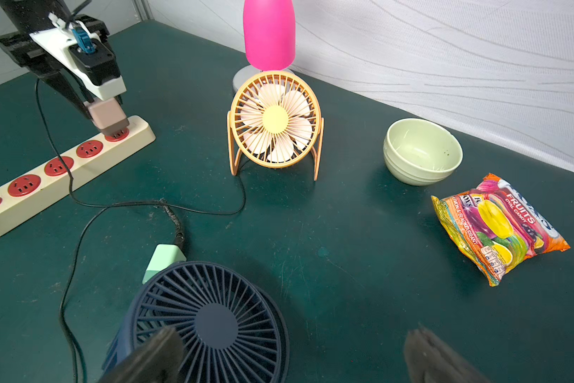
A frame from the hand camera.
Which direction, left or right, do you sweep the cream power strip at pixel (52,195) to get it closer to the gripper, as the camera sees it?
right
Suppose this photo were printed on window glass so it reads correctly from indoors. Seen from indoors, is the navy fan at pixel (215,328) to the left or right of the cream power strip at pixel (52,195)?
right
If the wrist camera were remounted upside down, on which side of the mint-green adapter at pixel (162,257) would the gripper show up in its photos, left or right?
left
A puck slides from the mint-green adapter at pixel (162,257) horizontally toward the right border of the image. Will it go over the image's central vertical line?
yes
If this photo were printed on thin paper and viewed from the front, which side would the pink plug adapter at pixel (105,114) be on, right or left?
left
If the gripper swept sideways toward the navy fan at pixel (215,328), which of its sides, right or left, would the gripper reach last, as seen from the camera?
left
